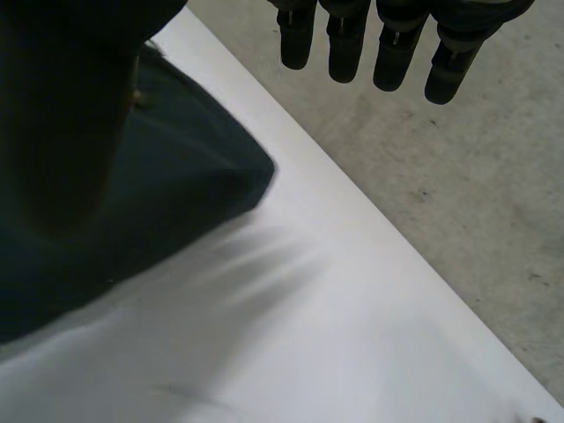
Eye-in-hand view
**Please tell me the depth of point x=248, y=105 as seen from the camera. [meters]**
Depth: 0.571 m.

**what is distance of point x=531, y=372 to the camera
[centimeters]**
It's roughly 54.1 cm from the lens.

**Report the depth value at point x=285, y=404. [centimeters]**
21.4 cm or so.

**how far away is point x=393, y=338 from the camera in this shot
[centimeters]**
34.4 cm, roughly.

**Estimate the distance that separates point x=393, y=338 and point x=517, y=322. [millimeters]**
Somewhere around 334 mm.

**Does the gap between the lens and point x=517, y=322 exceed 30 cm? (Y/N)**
Y

